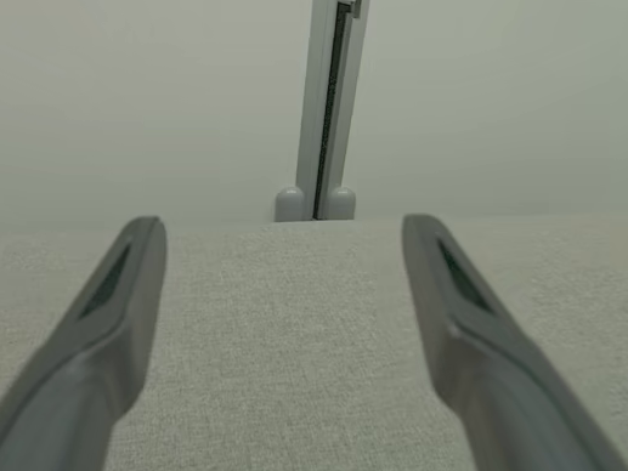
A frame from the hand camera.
The 3D distance between point <570, 469> and point <266, 302> comes to 30 centimetres.
Of the pair point <385, 244> and point <266, 302>, the one farther out is point <385, 244>.
Of point <269, 151> and point <249, 251>, the one in front from the camera's view is point <249, 251>.
Depth-wise, of point <60, 63> and point <371, 386>, the nearer is point <371, 386>.
Point <570, 469> is at a depth of 6 centimetres.
The 3D distance between point <385, 244> and point <249, 251> comes to 10 centimetres.
